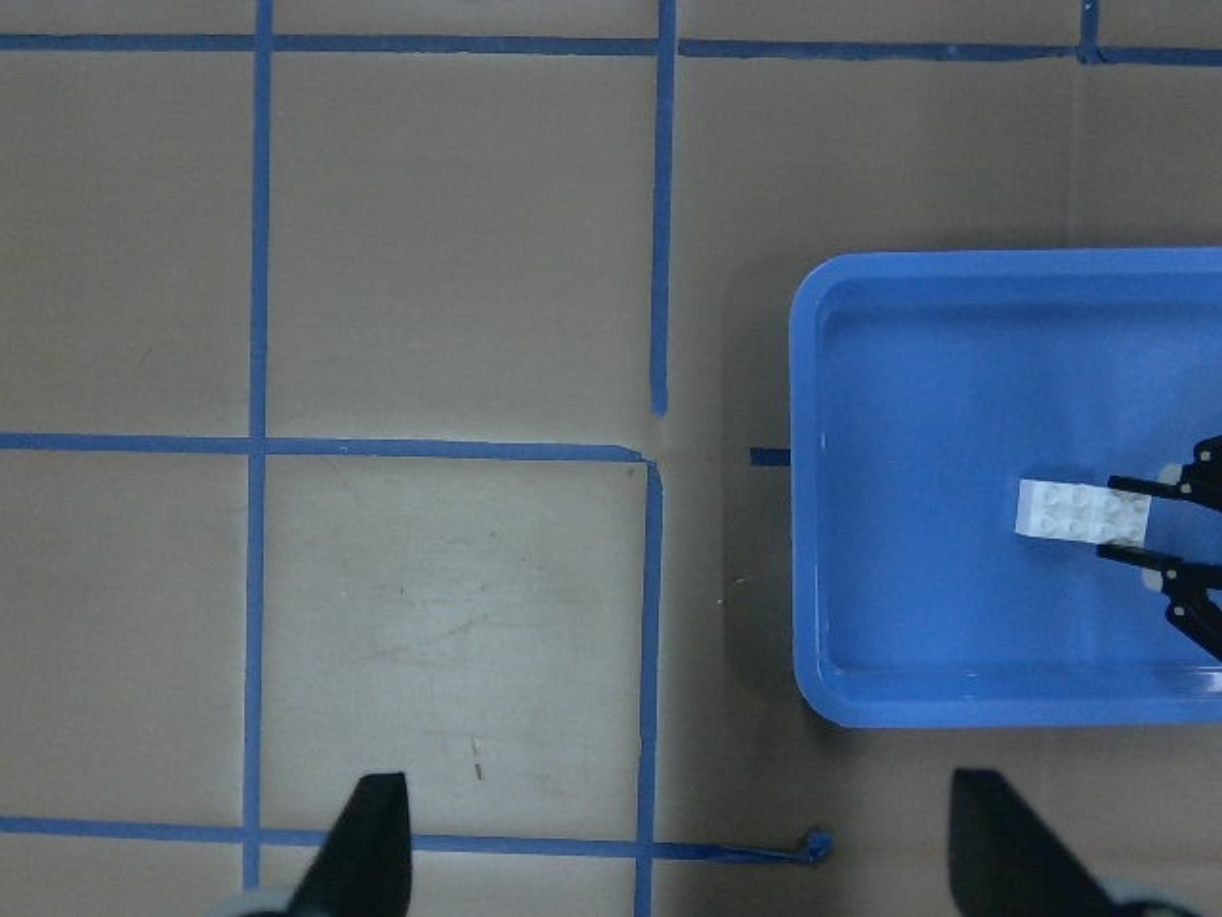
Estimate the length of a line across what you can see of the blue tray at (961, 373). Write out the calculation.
Physical size ≈ 26.5 cm
Edge pixels: (1005, 253), (1011, 725)
Apparent size = sqrt((1011 - 1005)^2 + (725 - 253)^2) = 472 px
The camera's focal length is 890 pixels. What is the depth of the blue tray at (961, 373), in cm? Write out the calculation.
Distance from the camera = focal length * physical size / apparent size = 890 * 26.5 / 472 = 50.0 cm
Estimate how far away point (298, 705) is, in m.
0.545
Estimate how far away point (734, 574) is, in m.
0.535
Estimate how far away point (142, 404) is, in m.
0.542
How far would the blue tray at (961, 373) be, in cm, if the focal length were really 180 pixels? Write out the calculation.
Distance from the camera = focal length * physical size / apparent size = 180 * 26.5 / 472 = 10.1 cm
